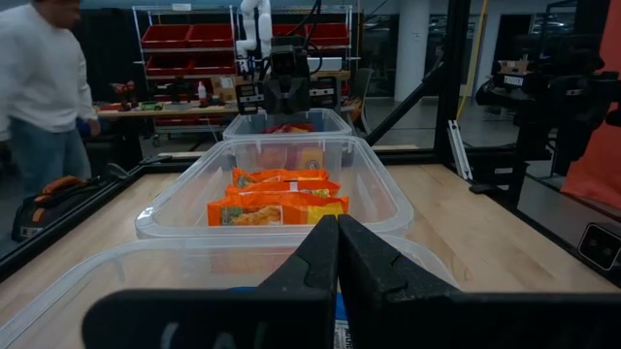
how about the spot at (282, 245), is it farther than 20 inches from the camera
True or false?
false
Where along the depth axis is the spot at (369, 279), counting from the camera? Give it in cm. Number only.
6.8
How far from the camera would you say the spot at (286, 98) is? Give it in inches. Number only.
20.2
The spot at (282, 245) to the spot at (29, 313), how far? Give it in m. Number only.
0.118
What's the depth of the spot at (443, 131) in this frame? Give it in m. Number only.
0.765
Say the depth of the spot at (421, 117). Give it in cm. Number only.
531.2
